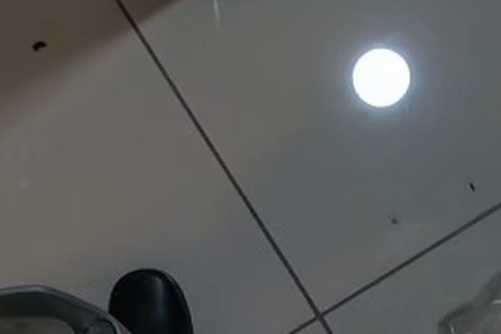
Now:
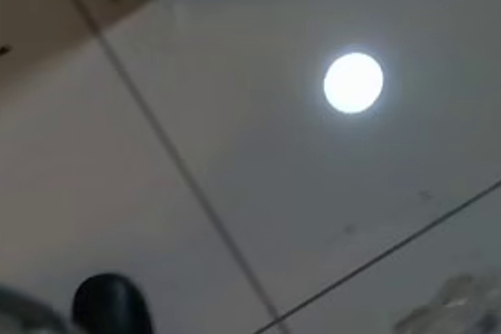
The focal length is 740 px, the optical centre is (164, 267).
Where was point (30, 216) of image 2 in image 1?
[66, 212]
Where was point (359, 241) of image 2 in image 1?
[402, 236]
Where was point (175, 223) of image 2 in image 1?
[213, 218]
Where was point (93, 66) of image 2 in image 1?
[131, 59]
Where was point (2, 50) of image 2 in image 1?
[39, 44]
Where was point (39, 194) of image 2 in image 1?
[75, 190]
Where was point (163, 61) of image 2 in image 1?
[200, 54]
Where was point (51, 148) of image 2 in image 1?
[88, 144]
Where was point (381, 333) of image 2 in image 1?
[425, 329]
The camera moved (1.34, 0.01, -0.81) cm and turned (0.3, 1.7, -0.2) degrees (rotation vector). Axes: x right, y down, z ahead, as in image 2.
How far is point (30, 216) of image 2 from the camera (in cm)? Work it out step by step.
Match in image 1: (66, 212)
Lens distortion: small
Without the rotation = (66, 212) rotated by (-0.3, -1.7, 0.2) degrees = (44, 215)
Shift in x = 44 - 30 = 14 px
Pixels from centre = 44 - 164 = -120 px
Depth = (focal length · move right - pixels from centre · move ahead) / shift = (740 · 1.34 - (-120) · (-0.81)) / 14 = (991.6 - 97.2) / 14 = 894.4 / 14 = 63.9 cm
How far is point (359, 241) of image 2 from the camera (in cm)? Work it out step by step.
Match in image 1: (402, 236)
Lens distortion: small
Without the rotation = (402, 236) rotated by (-0.3, -1.7, 0.2) degrees = (378, 241)
Shift in x = 378 - 359 = 19 px
Pixels from centre = 378 - 164 = 214 px
Depth = (focal length · move right - pixels from centre · move ahead) / shift = (740 · 1.34 - 214 · (-0.81)) / 19 = (991.6 - (-173.34)) / 19 = 1164.94 / 19 = 61.3 cm
